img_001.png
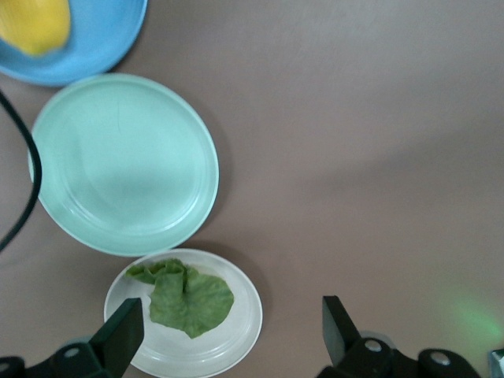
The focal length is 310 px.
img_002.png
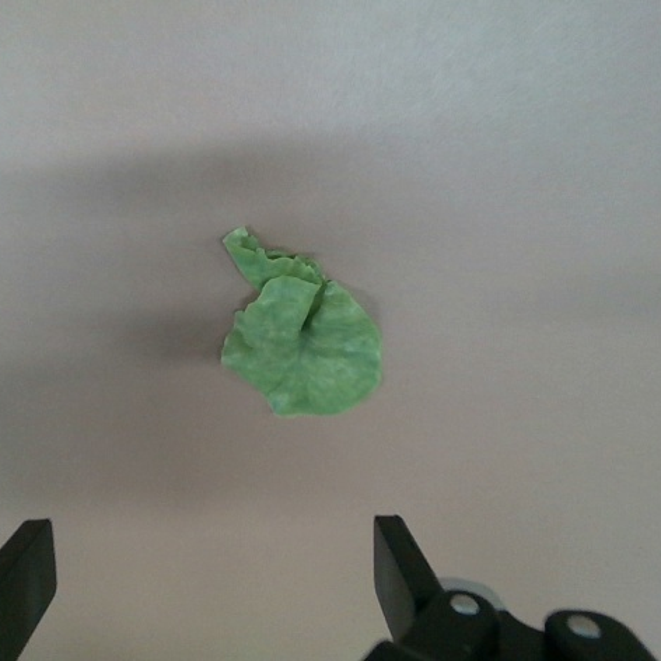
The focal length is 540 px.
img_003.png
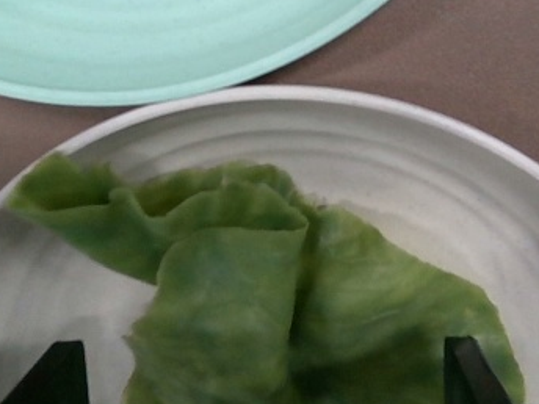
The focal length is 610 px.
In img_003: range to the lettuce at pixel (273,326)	5.5 inches
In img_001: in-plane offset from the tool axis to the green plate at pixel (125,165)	left 5.2 inches; up 2.6 inches
